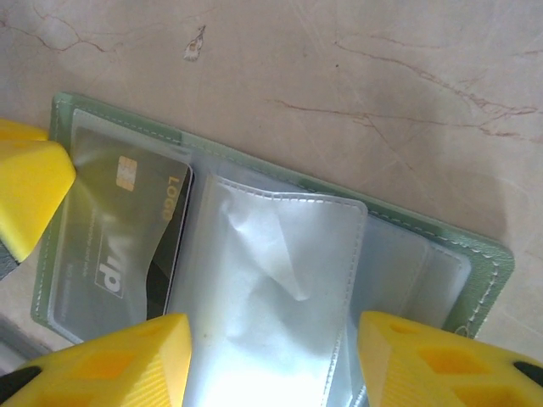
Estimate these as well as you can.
Q1. What's the z-distance of the spot at column 209, row 114 from the camera? Tell me briefly.
A1. Estimated at 10.6cm.

Q2. What's the 3D distance the spot at column 418, row 359 to the spot at column 385, row 264? Tell me briefly.
A2. Around 3.2cm.

Q3. Please determine whether the spot at column 148, row 367 is closer to the camera than the spot at column 311, row 386.
A3. Yes

